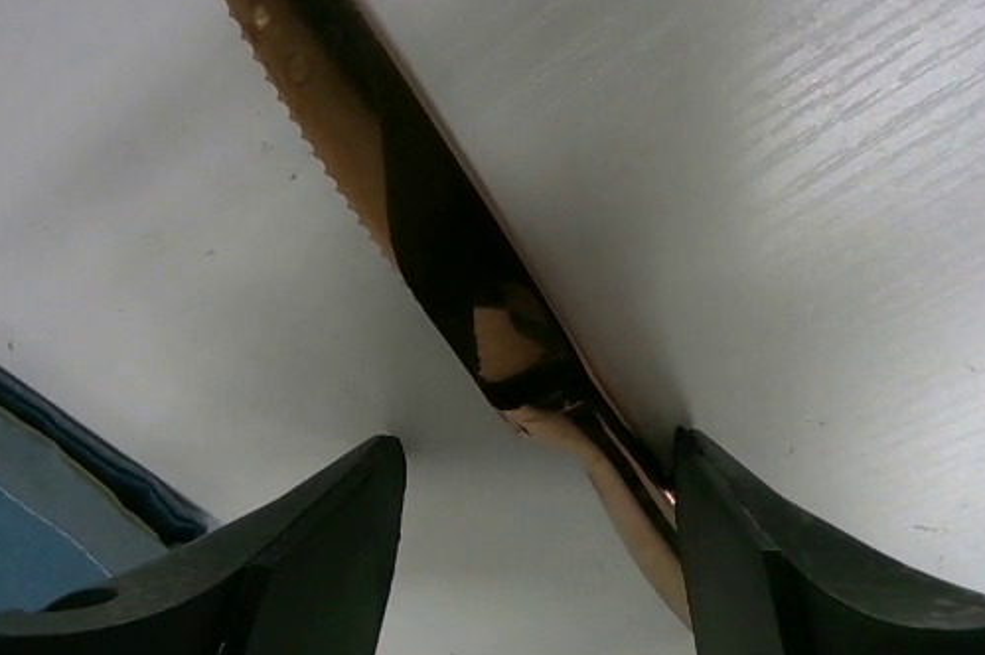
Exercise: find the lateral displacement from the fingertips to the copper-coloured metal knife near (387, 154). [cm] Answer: left: 2.1 centimeters
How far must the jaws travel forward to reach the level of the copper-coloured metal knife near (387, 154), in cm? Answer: approximately 1.4 centimeters
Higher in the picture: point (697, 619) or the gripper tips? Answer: the gripper tips
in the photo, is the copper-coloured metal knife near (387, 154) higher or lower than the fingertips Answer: higher
